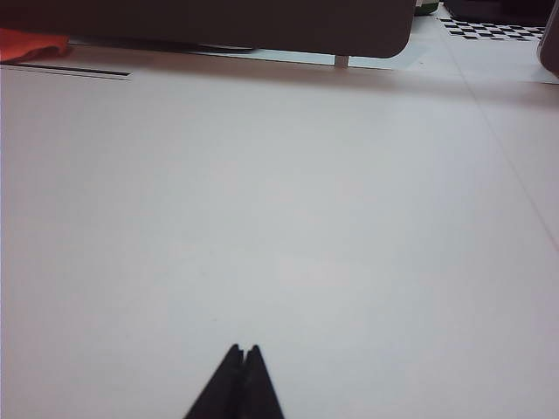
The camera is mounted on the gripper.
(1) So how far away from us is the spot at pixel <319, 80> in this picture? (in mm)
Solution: 616
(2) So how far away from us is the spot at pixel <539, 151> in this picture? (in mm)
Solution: 450
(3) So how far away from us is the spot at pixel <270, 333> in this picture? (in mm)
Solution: 244
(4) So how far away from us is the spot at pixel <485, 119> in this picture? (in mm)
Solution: 518
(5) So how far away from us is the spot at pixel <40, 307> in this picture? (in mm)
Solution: 255
